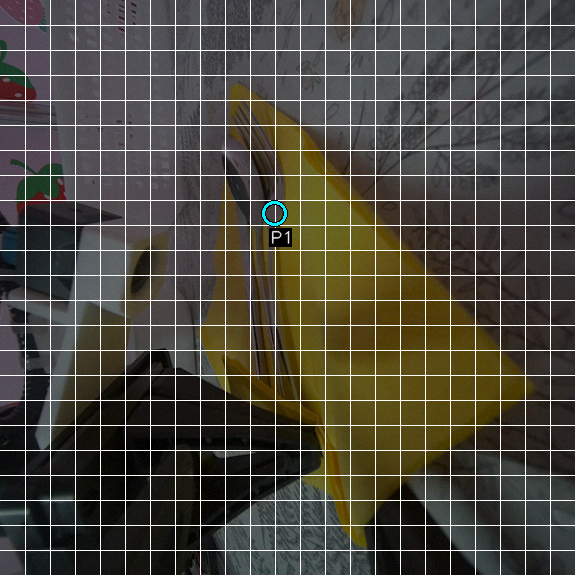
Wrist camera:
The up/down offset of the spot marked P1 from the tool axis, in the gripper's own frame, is 4 centimeters up.
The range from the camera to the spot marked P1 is 16 centimeters.
